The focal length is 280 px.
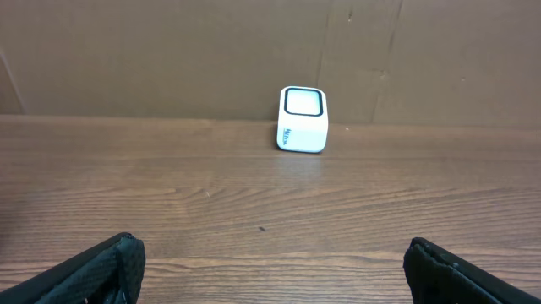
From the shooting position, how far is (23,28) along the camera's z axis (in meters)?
0.531

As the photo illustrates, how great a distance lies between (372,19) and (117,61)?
530 mm

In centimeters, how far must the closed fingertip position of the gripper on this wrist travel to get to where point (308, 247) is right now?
23.9

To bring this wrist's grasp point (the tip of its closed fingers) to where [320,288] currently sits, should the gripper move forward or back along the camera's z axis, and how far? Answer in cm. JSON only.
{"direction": "forward", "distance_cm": 17.8}

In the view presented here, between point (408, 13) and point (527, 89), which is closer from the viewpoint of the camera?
point (408, 13)

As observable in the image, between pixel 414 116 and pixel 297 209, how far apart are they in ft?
1.503

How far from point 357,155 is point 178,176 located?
31.9cm

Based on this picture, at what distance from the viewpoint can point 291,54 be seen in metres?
0.577

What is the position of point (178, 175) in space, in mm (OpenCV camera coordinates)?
(-144, 34, 424)

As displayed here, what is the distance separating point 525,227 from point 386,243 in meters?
0.212

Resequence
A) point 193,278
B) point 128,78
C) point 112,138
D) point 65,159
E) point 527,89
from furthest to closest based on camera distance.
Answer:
point 527,89
point 128,78
point 112,138
point 65,159
point 193,278

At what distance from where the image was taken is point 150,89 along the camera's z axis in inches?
23.72

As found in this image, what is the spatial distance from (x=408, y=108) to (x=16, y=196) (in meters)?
0.744

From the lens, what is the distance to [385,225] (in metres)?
0.358

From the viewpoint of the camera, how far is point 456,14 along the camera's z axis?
21.93 inches

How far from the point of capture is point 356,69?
1.966 feet

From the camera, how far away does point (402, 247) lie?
327 mm

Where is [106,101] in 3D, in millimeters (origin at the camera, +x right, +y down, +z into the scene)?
(-371, -115, 611)

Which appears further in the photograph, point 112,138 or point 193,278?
point 112,138

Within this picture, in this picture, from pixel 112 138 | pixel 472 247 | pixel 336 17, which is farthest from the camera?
pixel 336 17

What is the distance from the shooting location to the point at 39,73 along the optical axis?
0.573 m

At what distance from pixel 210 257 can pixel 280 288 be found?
0.265ft

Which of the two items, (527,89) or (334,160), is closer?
(334,160)

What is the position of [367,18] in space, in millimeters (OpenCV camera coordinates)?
(192, -272, 549)

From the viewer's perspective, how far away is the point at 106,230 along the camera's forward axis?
0.318m

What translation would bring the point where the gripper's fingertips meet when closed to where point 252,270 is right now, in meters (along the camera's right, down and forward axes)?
(-0.019, 0.089, 0.190)

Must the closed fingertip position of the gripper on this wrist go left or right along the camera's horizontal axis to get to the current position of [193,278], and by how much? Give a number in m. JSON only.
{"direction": "left", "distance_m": 0.078}
